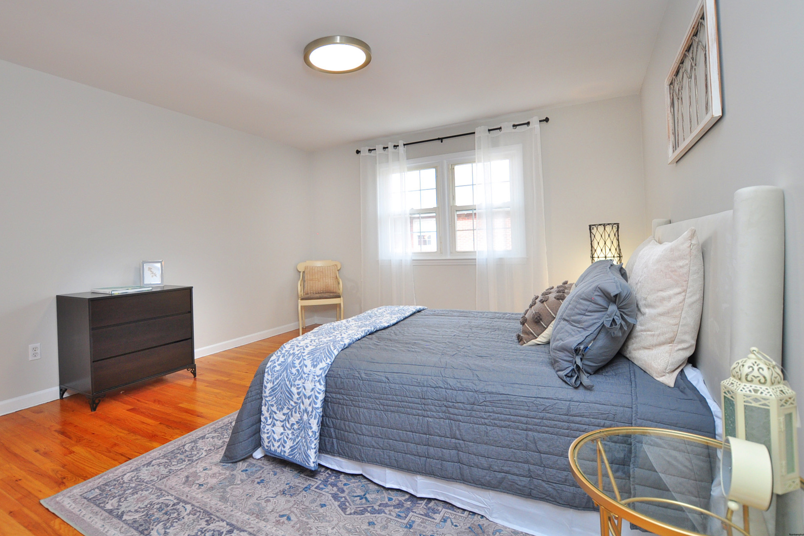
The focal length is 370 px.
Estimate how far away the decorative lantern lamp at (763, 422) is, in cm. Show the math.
Endpoints: (766, 355), (774, 493)
Actual size ≈ 29.0 cm
Size in the image = sqrt((774 - 766)^2 + (493 - 355)^2) = 138 px
Depth = focal length * actual size / size in the image = 370 * 29.0 / 138 = 77.8 cm
